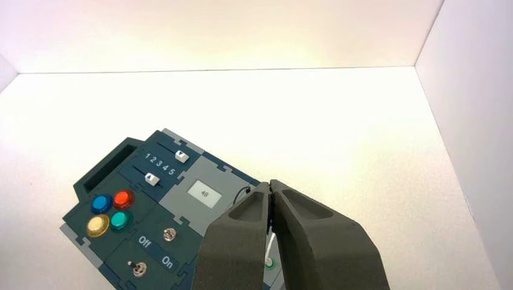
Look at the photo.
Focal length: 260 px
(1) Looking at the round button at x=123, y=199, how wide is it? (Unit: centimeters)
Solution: ~3.0 cm
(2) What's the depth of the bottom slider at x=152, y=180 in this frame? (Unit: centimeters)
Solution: ~39.2 cm
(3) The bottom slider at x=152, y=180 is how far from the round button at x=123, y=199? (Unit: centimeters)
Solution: ~5.0 cm
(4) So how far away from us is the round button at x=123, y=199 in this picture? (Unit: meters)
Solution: ~0.381 m
